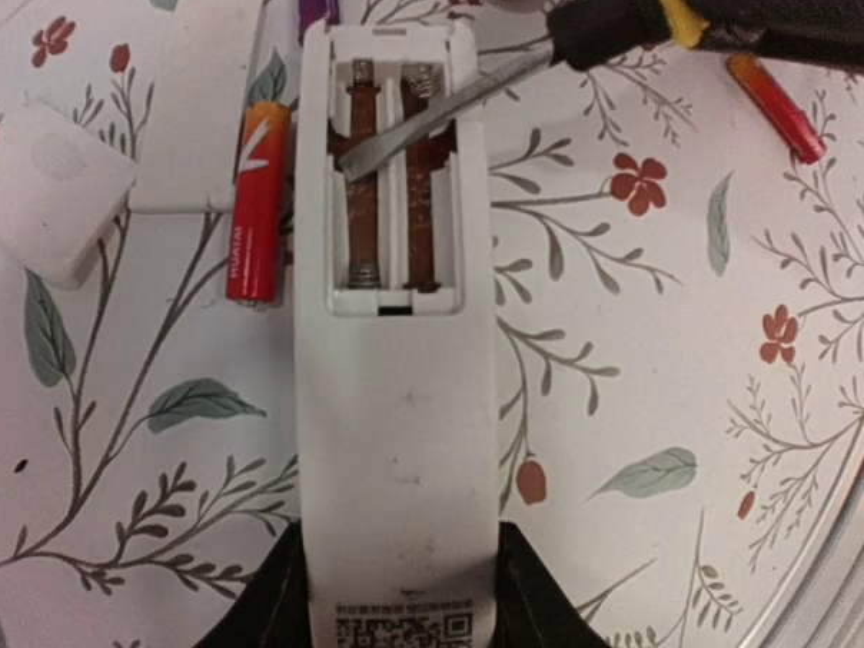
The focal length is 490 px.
In this photo, which edge of the red battery seen at (256, 198) faces toward the screwdriver seen at (435, 112): right or left? Format: JSON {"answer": "right"}
In the camera's view, should the gripper head left or right to get from the red battery seen at (256, 198) to the screwdriver seen at (435, 112)? Format: JSON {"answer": "right"}
